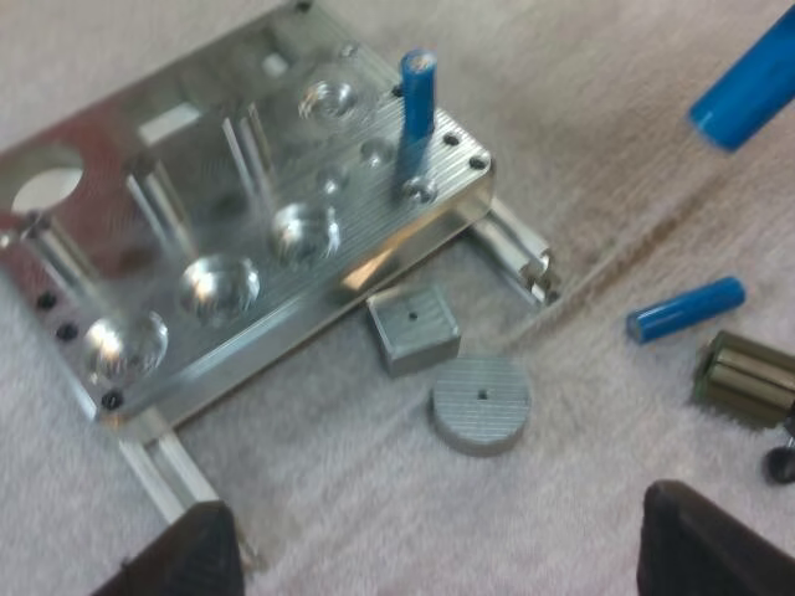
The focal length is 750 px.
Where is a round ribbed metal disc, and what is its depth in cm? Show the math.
Location: (481, 394)
Edges: (433, 408), (530, 404)
Apparent span = sqrt((530 - 433)**2 + (408 - 404)**2) = 97 px
Physical span ~ 4.9 cm
Depth = focal length * physical span / apparent span = 750 * 4.9 / 97 = 37.9 cm
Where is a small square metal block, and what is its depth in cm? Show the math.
Location: (415, 323)
Edges: (404, 287), (428, 367)
Apparent span = sqrt((428 - 404)**2 + (367 - 287)**2) = 84 px
Physical span ~ 4.5 cm
Depth = focal length * physical span / apparent span = 750 * 4.5 / 84 = 40.2 cm
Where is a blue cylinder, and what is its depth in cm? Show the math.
Location: (661, 319)
Edges: (627, 332), (743, 288)
Apparent span = sqrt((743 - 627)**2 + (332 - 288)**2) = 124 px
Physical span ~ 6.8 cm
Depth = focal length * physical span / apparent span = 750 * 6.8 / 124 = 41.1 cm
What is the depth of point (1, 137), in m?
0.505
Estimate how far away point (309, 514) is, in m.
0.382
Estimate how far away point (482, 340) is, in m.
0.428
